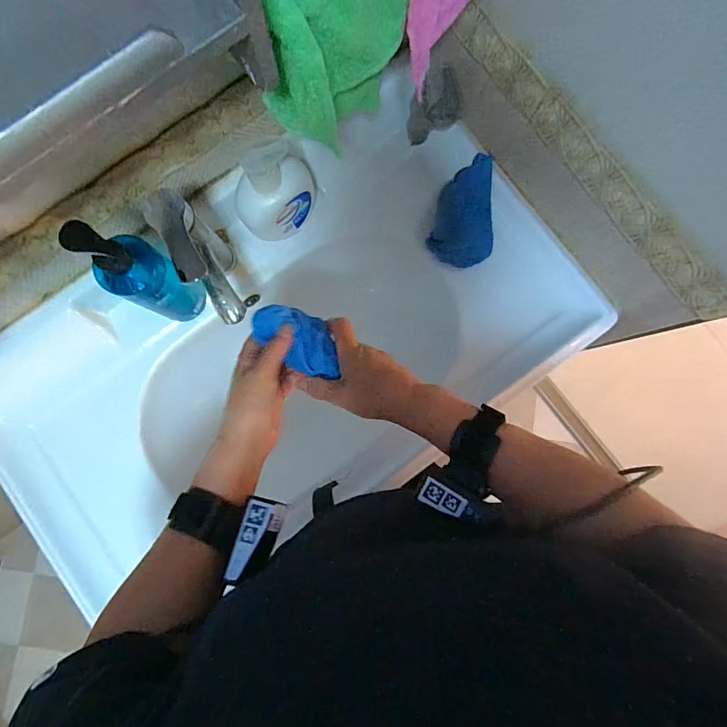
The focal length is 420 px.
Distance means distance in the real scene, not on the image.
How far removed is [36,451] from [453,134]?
0.738 meters

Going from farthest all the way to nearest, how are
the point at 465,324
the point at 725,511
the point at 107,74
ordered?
the point at 725,511
the point at 465,324
the point at 107,74

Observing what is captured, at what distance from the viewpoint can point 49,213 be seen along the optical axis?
432 mm

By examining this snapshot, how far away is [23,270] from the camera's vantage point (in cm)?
47.9

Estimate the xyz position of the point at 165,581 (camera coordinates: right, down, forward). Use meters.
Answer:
(-0.156, 0.171, 0.328)

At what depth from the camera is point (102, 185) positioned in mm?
444

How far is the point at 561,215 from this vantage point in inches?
23.10

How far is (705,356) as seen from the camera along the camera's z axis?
1401mm

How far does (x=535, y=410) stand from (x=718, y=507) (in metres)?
0.645

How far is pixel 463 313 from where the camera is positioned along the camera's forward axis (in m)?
0.600

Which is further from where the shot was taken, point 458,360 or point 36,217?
point 458,360

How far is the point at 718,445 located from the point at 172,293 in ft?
5.306

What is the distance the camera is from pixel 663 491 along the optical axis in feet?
5.018

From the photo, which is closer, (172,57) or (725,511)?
(172,57)

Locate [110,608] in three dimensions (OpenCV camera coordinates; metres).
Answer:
(-0.189, 0.184, 0.313)

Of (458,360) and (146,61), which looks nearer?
(146,61)

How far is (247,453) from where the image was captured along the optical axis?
378mm

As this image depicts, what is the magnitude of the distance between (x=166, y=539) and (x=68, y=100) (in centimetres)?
31.4

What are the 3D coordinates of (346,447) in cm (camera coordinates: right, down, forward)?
(-2.3, 11.1, 55.2)

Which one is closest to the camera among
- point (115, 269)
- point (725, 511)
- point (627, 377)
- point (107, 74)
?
point (107, 74)

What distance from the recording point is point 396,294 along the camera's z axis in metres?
0.628

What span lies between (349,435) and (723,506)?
4.630 ft

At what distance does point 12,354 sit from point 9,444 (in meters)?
0.124
